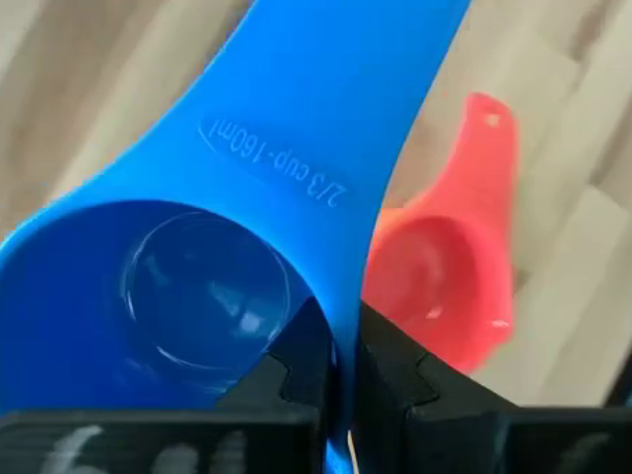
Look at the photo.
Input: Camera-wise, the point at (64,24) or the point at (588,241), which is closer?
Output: The point at (64,24).
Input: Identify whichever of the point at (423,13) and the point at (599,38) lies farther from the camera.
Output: The point at (599,38).
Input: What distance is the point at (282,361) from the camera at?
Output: 71 mm.
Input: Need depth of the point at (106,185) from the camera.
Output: 76 mm.
